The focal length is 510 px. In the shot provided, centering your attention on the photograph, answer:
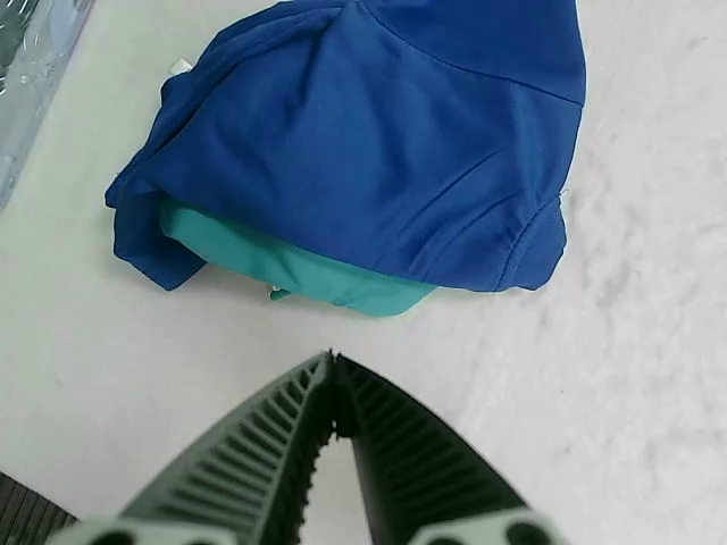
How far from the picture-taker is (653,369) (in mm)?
263

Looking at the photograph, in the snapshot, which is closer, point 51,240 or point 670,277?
point 670,277

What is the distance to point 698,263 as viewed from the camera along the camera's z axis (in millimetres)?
265

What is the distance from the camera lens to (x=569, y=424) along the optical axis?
0.881ft

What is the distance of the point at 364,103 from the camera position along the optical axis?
0.26 metres

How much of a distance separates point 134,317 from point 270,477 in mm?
281

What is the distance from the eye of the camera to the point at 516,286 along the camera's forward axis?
270 millimetres

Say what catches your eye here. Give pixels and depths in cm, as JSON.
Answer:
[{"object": "teal shirt", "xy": [331, 278], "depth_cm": 27.5}, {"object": "blue shirt", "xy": [386, 149], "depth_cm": 26.0}]

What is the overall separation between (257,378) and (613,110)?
0.841 feet

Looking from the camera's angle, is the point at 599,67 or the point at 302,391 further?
the point at 599,67

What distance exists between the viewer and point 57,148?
369 millimetres

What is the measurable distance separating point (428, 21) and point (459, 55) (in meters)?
0.03

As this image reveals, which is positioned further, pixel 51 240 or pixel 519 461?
pixel 51 240

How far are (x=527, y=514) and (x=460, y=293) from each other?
21.7 centimetres

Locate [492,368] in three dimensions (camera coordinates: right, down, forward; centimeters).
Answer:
(7.0, 5.2, 28.1)

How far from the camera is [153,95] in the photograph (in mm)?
357

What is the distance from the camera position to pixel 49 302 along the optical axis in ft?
1.16

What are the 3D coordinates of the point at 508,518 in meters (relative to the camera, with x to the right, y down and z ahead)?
(0.021, 0.037, 0.077)
